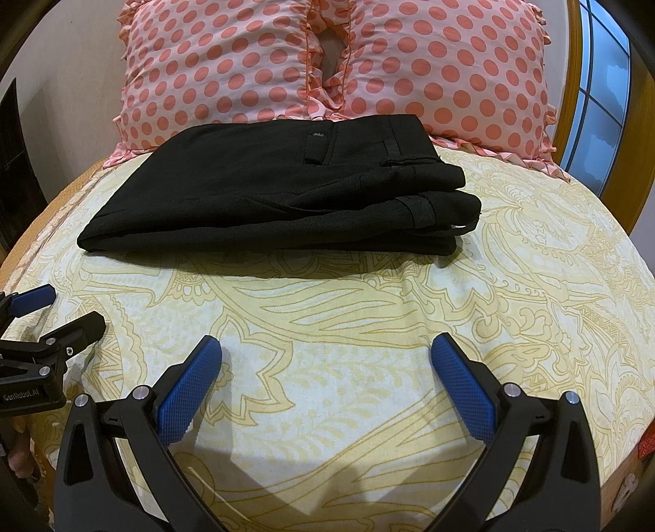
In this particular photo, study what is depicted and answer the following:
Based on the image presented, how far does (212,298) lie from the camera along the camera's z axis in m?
0.129

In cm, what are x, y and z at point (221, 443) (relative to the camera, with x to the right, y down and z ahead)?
(-4.3, 7.2, 7.8)

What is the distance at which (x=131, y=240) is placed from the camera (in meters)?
0.139

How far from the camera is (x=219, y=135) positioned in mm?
250

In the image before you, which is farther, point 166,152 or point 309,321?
point 166,152

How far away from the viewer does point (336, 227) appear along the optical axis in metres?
0.125

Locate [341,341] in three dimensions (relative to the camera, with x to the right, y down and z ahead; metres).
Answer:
(0.007, 0.034, 0.113)

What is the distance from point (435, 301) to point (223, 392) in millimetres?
114

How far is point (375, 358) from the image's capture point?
0.106 m

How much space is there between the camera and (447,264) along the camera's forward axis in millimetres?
145

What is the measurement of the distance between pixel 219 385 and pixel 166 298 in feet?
0.216

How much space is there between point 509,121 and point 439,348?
0.394 m

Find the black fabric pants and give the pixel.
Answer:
[287, 192]

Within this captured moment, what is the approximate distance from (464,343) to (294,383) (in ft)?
0.272

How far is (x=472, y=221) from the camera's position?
0.132 metres

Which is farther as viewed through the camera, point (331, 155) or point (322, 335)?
point (331, 155)

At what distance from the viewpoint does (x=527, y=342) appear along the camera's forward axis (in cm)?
10.3

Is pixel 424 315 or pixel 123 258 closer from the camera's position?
pixel 424 315
